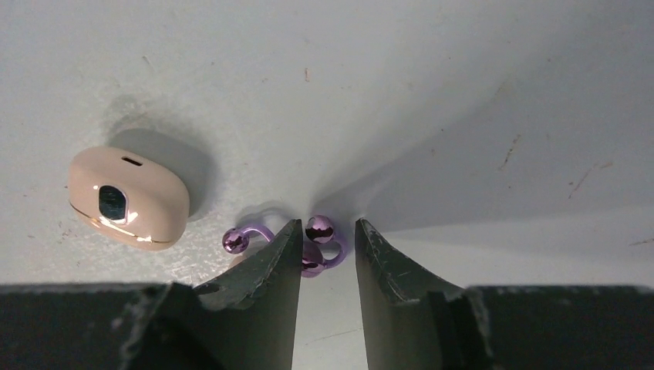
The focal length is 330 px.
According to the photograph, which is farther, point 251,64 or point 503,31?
point 251,64

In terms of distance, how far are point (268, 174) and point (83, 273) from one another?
0.161 meters

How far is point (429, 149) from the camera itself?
126mm

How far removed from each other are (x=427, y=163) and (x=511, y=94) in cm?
3.7

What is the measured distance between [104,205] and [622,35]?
196 millimetres

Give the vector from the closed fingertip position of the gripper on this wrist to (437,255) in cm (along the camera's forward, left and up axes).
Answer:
(0.1, -5.0, -1.4)

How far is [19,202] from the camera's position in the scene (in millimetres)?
188

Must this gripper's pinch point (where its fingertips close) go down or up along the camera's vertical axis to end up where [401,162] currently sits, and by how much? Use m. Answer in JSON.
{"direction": "up", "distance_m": 0.027}

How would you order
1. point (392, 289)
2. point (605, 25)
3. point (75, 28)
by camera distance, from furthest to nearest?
point (75, 28), point (605, 25), point (392, 289)

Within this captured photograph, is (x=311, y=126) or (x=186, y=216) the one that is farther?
(x=186, y=216)

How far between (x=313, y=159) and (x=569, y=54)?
0.094 meters

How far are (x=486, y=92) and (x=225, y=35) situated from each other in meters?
0.094

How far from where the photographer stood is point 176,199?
14.6cm

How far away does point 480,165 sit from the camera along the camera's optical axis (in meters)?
0.125

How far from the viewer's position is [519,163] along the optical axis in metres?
0.122

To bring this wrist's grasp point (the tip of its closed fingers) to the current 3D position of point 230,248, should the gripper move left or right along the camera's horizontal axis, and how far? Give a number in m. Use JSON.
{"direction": "left", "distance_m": 0.047}

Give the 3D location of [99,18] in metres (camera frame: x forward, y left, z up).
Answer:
(0.124, 0.087, 0.064)

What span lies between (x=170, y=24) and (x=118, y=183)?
0.067 metres

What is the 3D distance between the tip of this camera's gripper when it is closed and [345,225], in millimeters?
8

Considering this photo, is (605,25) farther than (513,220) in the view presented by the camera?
No

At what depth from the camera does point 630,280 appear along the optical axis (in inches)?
5.46

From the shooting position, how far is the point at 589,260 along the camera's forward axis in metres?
0.137

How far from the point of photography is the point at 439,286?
7.5 cm

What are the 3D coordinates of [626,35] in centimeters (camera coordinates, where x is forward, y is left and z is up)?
(9.7, -8.7, 4.4)

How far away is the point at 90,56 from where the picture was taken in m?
0.133

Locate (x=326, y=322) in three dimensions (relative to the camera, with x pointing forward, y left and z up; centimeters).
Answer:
(19.1, 0.2, -7.8)

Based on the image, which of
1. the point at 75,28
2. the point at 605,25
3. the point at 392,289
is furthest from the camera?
the point at 75,28
